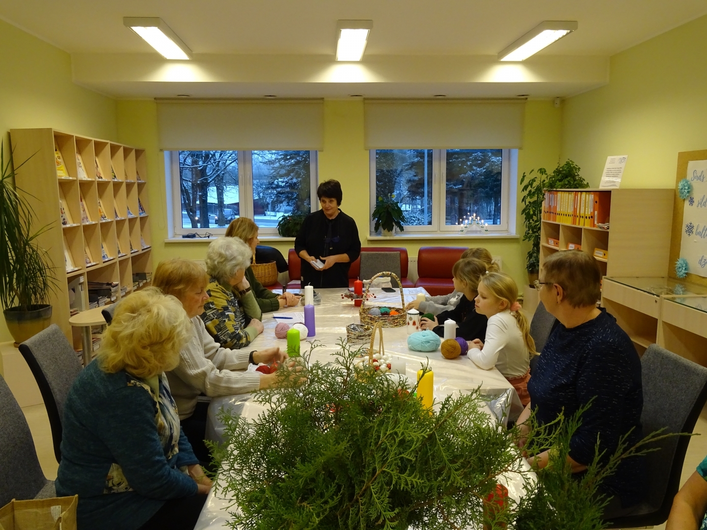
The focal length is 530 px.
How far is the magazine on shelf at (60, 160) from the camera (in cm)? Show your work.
Endpoints: (56, 145), (67, 177)
Actual size ≈ 27.7 cm
Apparent size = √((67 - 56)² + (177 - 145)²) = 34 px
Distance from the camera = focal length × actual size / apparent size = 530 × 27.7 / 34 = 431.8 cm
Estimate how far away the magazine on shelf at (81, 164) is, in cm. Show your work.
Endpoints: (79, 153), (82, 179)
Actual size ≈ 23.2 cm
Apparent size = √((82 - 79)² + (179 - 153)²) = 26 px
Distance from the camera = focal length × actual size / apparent size = 530 × 23.2 / 26 = 472.9 cm
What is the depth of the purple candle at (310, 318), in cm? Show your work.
Endpoints: (309, 304), (310, 336)
Actual size ≈ 17.7 cm
Apparent size = √((310 - 309)² + (336 - 304)²) = 32 px
Distance from the camera = focal length × actual size / apparent size = 530 × 17.7 / 32 = 293.2 cm
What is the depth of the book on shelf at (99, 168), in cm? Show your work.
Endpoints: (95, 156), (104, 179)
Actual size ≈ 23.8 cm
Apparent size = √((104 - 95)² + (179 - 156)²) = 25 px
Distance from the camera = focal length × actual size / apparent size = 530 × 23.8 / 25 = 504.6 cm
